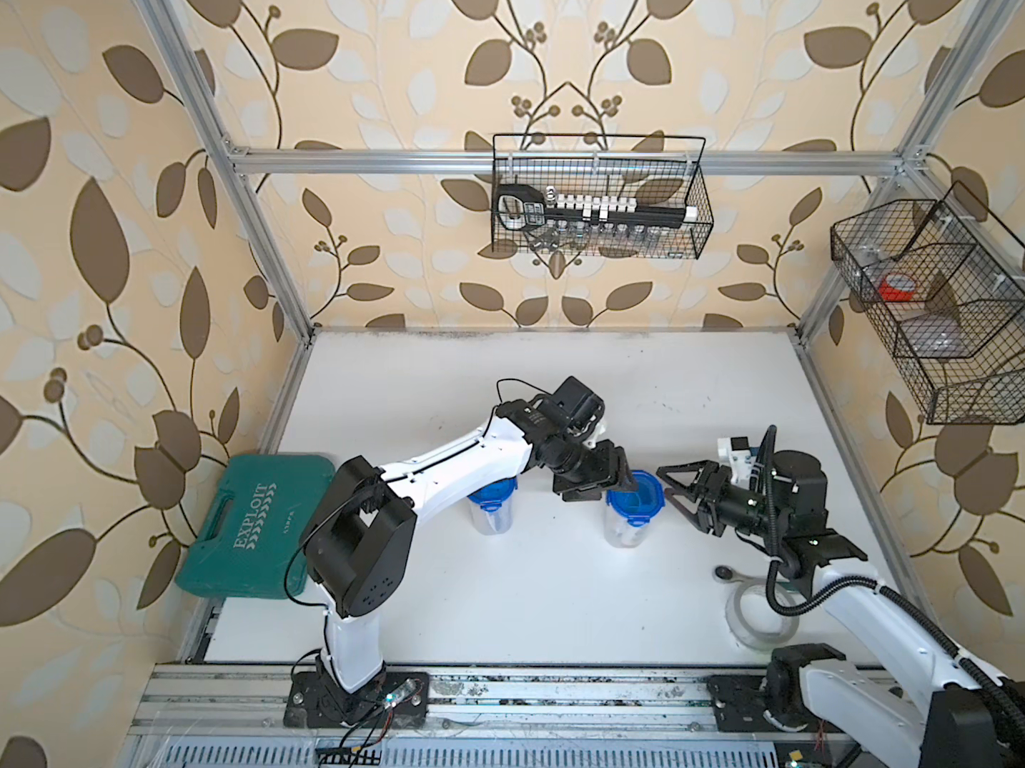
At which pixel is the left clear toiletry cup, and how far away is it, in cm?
(490, 522), 87.6 cm
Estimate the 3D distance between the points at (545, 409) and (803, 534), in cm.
35.8
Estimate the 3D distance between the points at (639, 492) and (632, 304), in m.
0.527
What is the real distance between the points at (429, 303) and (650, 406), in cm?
54.2
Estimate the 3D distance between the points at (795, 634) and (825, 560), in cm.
25.3
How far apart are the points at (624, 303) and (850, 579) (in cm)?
75.9
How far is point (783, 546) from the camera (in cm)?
64.2
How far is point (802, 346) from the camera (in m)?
1.240
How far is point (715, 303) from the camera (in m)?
1.200
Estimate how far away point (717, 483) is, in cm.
72.6
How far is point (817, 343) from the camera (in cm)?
123.6
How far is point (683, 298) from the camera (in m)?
1.189
